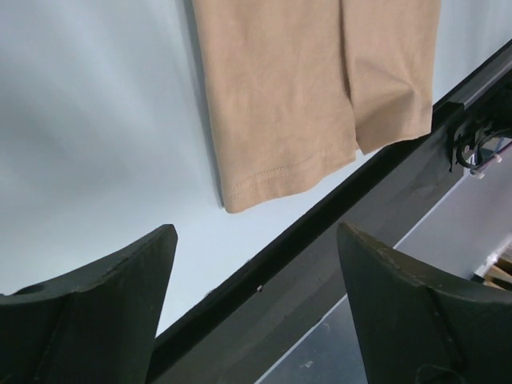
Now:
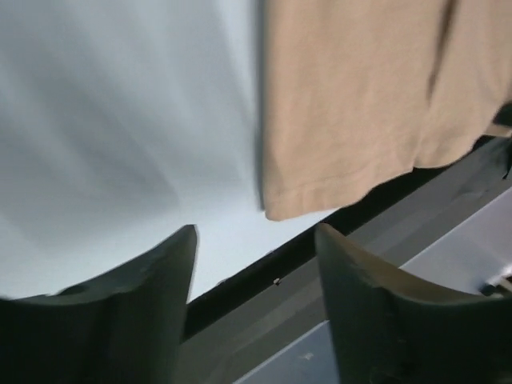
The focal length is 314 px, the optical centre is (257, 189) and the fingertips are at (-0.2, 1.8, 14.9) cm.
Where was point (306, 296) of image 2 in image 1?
[292, 300]
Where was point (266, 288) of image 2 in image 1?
[251, 296]
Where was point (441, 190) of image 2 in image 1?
[394, 187]
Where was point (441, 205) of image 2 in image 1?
[399, 200]
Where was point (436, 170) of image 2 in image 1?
[386, 166]
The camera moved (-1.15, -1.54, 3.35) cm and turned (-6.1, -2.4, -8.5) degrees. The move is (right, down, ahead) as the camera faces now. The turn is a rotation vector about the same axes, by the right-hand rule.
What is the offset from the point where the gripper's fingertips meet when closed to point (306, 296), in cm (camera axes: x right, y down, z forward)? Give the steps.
In image 1: (292, 300)
Lens distortion: small
Without the rotation = (292, 300) rotated by (6.1, 2.4, 8.5) degrees = (290, 269)
Shift in y = 269 - 296 = -27 px
Pixels from centre = 269 - 189 = 80 px
Depth = (focal length * move down - pixels from centre * move ahead) / shift = (314 * (-1.54) - 80 * 3.35) / (-27) = (-483.56 - 268) / (-27) = -751.56 / (-27) = 27.8 cm
Right of the camera = (x - centre x) * depth / focal length = (306 - 257) * 27.8 / 314 = 4.3 cm
Down from the camera = (y - centre y) * depth / focal length = (296 - 189) * 27.8 / 314 = 9.5 cm
Offset = (right, down, depth) - fingertips = (4.3, 9.5, 27.8) - (-0.2, 1.8, 14.9) = (4.5, 7.7, 12.9) cm
Would the fingertips close on that exact spot? no
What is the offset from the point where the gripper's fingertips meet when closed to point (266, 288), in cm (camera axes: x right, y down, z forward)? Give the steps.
In image 1: (251, 296)
Lens distortion: small
Without the rotation = (251, 296) rotated by (6.1, 2.4, 8.5) degrees = (251, 259)
Shift in y = 259 - 288 = -29 px
Pixels from centre = 259 - 189 = 70 px
Depth = (focal length * move down - pixels from centre * move ahead) / shift = (314 * (-1.54) - 70 * 3.35) / (-29) = (-483.56 - 234.5) / (-29) = -718.06 / (-29) = 24.8 cm
Right of the camera = (x - centre x) * depth / focal length = (266 - 257) * 24.8 / 314 = 0.7 cm
Down from the camera = (y - centre y) * depth / focal length = (288 - 189) * 24.8 / 314 = 7.8 cm
Offset = (right, down, depth) - fingertips = (0.7, 7.8, 24.8) - (-0.2, 1.8, 14.9) = (0.9, 6.0, 9.9) cm
Would the fingertips close on that exact spot? no
